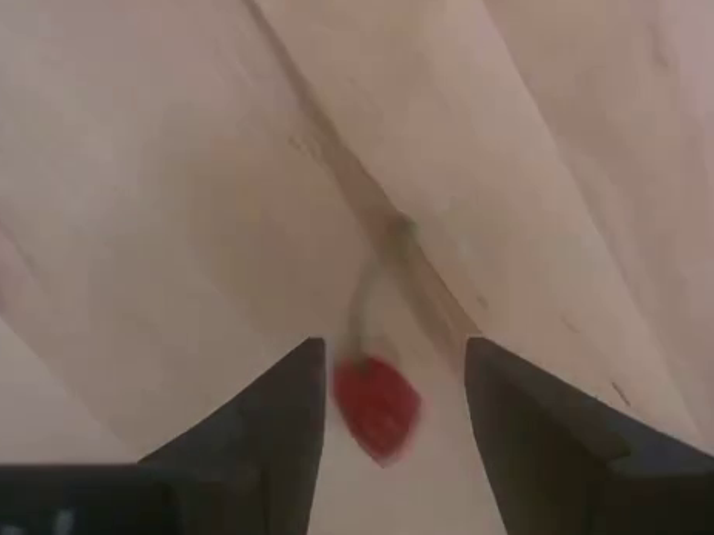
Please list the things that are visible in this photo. Red object with greenish stem, dark gripper fingers, pale wooden surface
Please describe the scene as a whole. A small red object with a greenish stem, resembling a strawberry or a cherry, rests on a pale surface with a wood-like grain. Two dark gripper fingers extend into view from the lower edge, on either side of the object. The image is somewhat blurry.
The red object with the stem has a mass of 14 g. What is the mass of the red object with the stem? 14 g
Work out how far the surface at (x=608, y=301) is from the camera's viewpoint. 14.6 cm
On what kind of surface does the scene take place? The scene takes place on a pale, wood-like surface with brownish grain lines.
How far back from the lens is the bare table at (x=99, y=190)? 12.0 cm
